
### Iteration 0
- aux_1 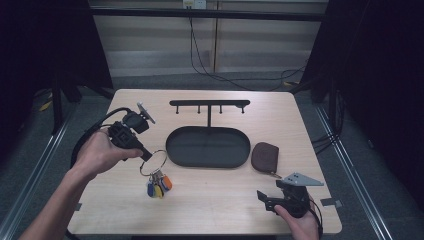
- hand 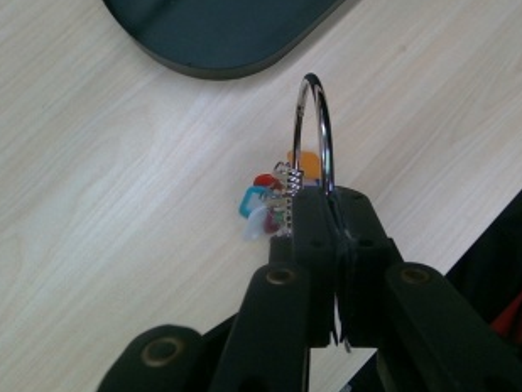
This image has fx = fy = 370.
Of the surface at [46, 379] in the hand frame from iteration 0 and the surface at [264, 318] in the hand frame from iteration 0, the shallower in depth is the surface at [264, 318] in the hand frame from iteration 0.

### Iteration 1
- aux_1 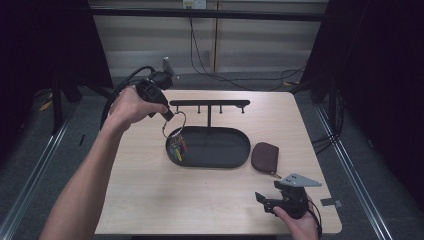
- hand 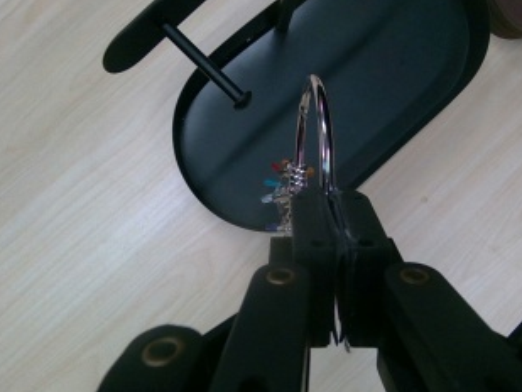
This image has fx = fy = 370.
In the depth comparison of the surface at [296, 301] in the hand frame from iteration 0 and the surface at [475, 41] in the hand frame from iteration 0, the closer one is the surface at [296, 301] in the hand frame from iteration 0.
